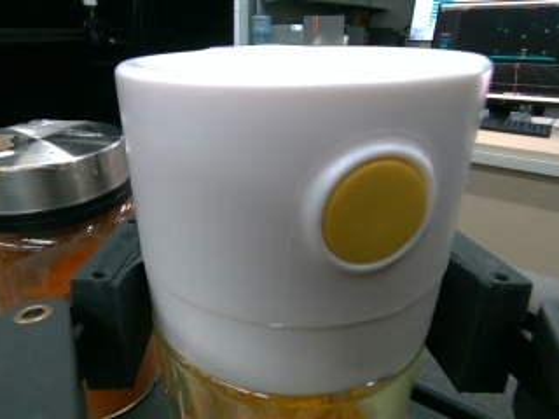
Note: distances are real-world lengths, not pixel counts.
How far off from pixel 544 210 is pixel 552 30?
893mm

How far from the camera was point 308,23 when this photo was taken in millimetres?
4606

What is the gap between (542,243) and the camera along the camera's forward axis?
1.335 m

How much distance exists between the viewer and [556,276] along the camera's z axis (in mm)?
1351

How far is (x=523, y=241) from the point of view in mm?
1366

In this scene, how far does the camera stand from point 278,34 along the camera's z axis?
4824mm

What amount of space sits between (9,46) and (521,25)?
1951 millimetres

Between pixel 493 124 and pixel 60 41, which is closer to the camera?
pixel 60 41

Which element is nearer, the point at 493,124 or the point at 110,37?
the point at 110,37

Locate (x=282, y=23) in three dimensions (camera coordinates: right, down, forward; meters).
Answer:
(0.026, -2.408, 4.924)

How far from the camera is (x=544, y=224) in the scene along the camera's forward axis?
1314 mm

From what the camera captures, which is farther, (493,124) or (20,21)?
(493,124)

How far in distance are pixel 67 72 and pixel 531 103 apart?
1.894 meters

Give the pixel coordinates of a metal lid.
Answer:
(37, 166)

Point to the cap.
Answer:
(294,199)

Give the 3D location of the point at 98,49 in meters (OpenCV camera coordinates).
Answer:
(-0.586, -0.520, 1.178)

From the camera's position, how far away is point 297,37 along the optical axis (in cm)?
472.0

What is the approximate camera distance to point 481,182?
53.66 inches

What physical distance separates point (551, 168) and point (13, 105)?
1.619 metres
